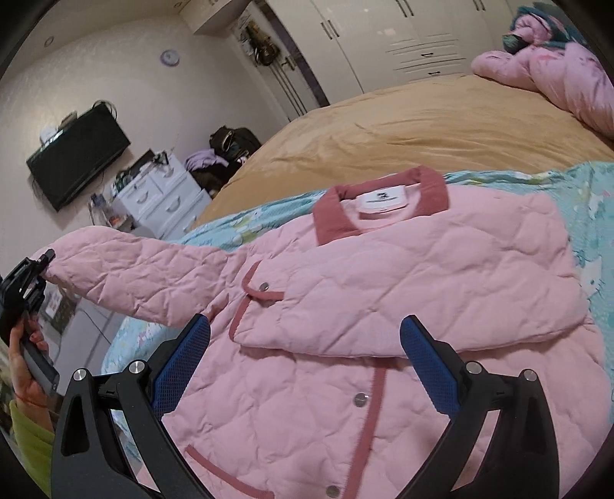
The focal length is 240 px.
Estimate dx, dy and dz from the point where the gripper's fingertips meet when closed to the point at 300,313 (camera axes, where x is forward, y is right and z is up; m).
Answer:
(0.128, -0.007, -0.031)

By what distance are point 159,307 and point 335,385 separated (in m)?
0.281

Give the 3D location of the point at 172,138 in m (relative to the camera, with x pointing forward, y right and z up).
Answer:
(1.700, -1.208, 1.028)

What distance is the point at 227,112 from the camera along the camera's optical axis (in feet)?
7.351

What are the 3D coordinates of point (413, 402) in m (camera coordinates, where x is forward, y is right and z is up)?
(0.160, 0.095, -0.132)

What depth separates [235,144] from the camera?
2003 mm

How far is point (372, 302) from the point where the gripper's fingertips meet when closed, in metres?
0.109

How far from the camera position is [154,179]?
129.1 centimetres

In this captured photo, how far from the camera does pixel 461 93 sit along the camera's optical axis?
2.253ft

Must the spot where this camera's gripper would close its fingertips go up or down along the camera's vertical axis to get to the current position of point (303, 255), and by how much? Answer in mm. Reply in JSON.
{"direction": "up", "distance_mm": 32}

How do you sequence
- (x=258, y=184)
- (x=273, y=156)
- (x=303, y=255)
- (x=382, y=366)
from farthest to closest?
(x=273, y=156) > (x=258, y=184) > (x=303, y=255) > (x=382, y=366)

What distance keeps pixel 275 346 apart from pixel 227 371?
8.8 cm

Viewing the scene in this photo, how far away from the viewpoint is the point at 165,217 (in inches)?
53.73

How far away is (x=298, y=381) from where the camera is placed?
22.9cm

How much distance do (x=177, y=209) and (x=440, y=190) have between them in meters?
1.583

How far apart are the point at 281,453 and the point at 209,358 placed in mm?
182

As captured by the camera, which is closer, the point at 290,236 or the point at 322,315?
the point at 322,315

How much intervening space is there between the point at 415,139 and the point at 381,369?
55.8 cm

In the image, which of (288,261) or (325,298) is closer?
(325,298)

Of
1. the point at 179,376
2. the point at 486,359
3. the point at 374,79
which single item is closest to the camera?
the point at 179,376

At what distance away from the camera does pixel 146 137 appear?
4.829ft

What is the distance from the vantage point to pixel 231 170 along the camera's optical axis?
5.555ft

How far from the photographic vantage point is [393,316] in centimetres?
20.1

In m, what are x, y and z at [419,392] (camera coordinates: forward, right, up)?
(0.164, 0.101, -0.124)

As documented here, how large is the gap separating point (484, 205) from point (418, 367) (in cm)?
29.6

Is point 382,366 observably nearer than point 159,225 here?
Yes

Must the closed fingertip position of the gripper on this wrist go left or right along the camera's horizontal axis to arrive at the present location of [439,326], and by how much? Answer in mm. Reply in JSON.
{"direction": "right", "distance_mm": 114}
